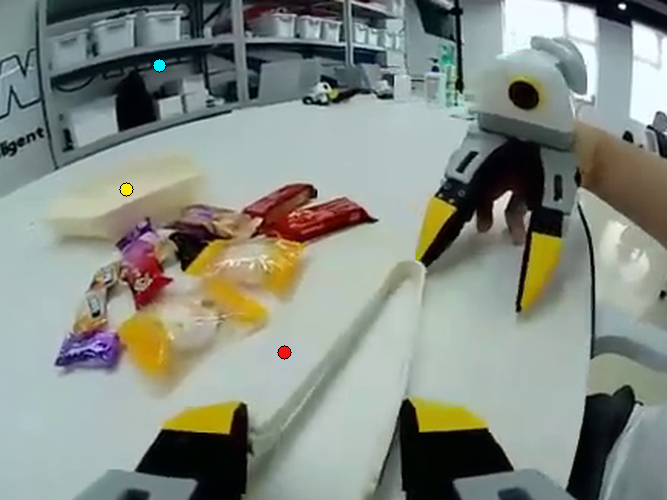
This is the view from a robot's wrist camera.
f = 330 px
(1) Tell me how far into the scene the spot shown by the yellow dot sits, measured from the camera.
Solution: 37.1 cm.
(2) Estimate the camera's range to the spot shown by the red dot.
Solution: 15.0 cm.
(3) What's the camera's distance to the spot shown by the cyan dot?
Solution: 210.5 cm.
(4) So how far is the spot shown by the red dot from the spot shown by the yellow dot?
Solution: 36.4 cm.
